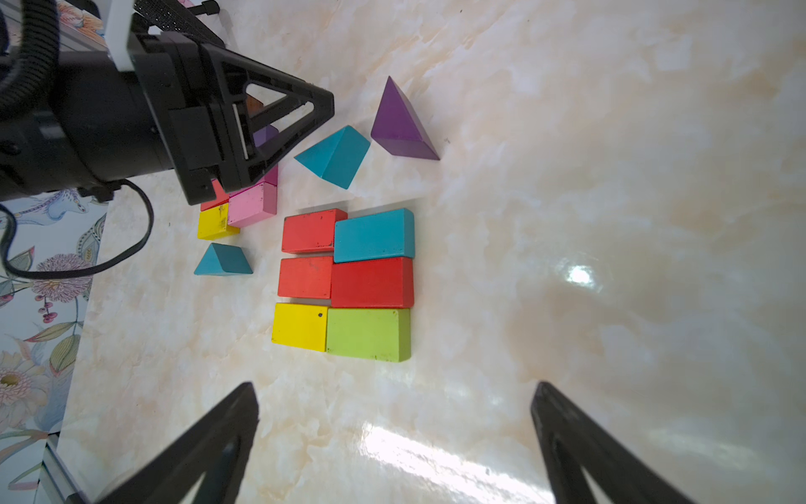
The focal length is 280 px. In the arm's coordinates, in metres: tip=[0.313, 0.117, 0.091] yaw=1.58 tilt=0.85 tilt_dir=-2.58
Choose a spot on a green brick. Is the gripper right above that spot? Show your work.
Green brick: at (367, 333)
Where the gripper would land: (467, 365)
Gap right in the image ≈ -0.061 m
Gap up in the image ≈ 0.016 m
Image right, in the arm's axes = (cos(yaw), sin(yaw)) = (cos(1.58), sin(1.58)) = (-0.009, 1.000)
Image up, in the arm's axes = (-sin(yaw), cos(yaw)) = (-1.000, -0.009)
Move = gap right · image right + gap up · image up = -0.061 · (-0.009, 1.000) + 0.016 · (-1.000, -0.009) = (-0.015, -0.061) m
Goal = tip + move = (0.313, 0.117) + (-0.015, -0.061) = (0.298, 0.056) m
Length of the move = √((-0.015)² + (-0.061)²) = 0.063 m
Lined up (within 0.02 m)? 0.063 ≥ 0.02, so no
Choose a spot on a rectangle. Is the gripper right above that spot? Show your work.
Rectangle: at (370, 284)
Where the gripper would land: (467, 365)
Gap right in the image ≈ -0.059 m
Gap up in the image ≈ 0.046 m
Image right, in the arm's axes = (cos(yaw), sin(yaw)) = (cos(1.58), sin(1.58)) = (-0.009, 1.000)
Image up, in the arm's axes = (-sin(yaw), cos(yaw)) = (-1.000, -0.009)
Move = gap right · image right + gap up · image up = -0.059 · (-0.009, 1.000) + 0.046 · (-1.000, -0.009) = (-0.045, -0.059) m
Goal = tip + move = (0.313, 0.117) + (-0.045, -0.059) = (0.268, 0.058) m
Length of the move = √((-0.045)² + (-0.059)²) = 0.074 m
Lined up (within 0.02 m)? 0.074 ≥ 0.02, so no
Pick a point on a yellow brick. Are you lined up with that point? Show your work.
Yellow brick: at (300, 321)
Where the gripper would land: (467, 365)
Gap right in the image ≈ -0.125 m
Gap up in the image ≈ 0.022 m
Image right, in the arm's axes = (cos(yaw), sin(yaw)) = (cos(1.58), sin(1.58)) = (-0.009, 1.000)
Image up, in the arm's axes = (-sin(yaw), cos(yaw)) = (-1.000, -0.009)
Move = gap right · image right + gap up · image up = -0.125 · (-0.009, 1.000) + 0.022 · (-1.000, -0.009) = (-0.021, -0.125) m
Goal = tip + move = (0.313, 0.117) + (-0.021, -0.125) = (0.292, -0.008) m
Length of the move = √((-0.021)² + (-0.125)²) = 0.127 m
Lined up (within 0.02 m)? 0.127 ≥ 0.02, so no
